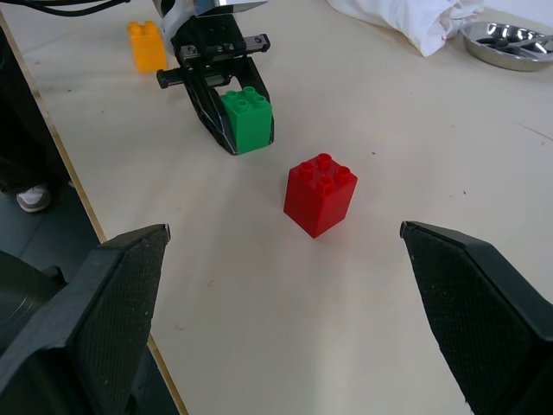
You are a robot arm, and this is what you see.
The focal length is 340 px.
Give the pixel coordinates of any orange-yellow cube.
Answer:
<145, 45>
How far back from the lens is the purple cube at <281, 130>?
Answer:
I can't spot any purple cube.
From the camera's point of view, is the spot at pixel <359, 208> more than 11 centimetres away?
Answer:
Yep.
